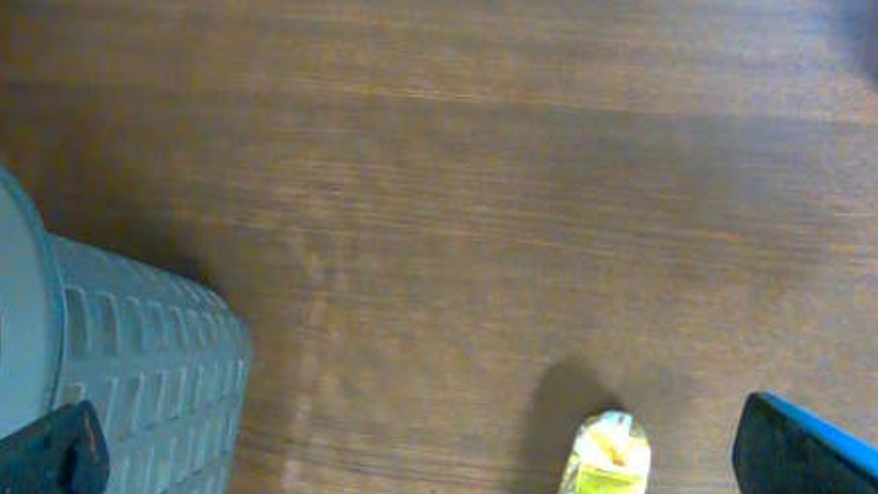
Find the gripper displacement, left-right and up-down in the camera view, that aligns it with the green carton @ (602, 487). Right 11 cm / down 25 cm.
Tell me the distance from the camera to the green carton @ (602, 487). Approx. 38 cm.
